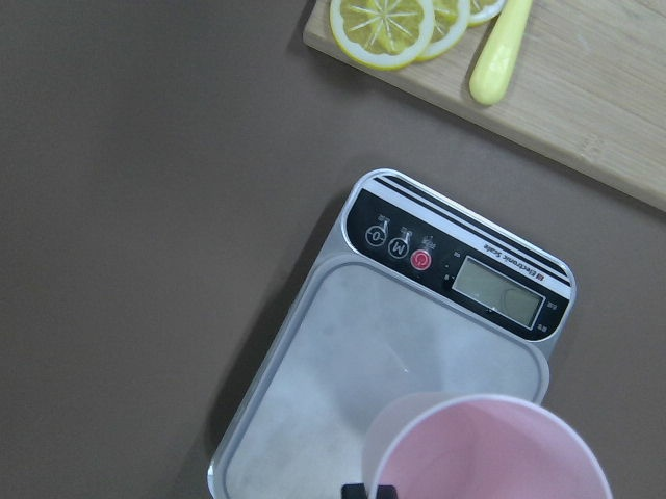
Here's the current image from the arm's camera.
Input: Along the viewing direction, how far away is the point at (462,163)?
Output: 0.30 meters.
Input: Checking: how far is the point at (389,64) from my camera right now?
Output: 0.27 meters.
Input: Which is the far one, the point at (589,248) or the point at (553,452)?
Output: The point at (589,248).
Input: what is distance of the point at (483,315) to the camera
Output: 0.28 meters.
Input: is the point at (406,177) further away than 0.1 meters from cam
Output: Yes.
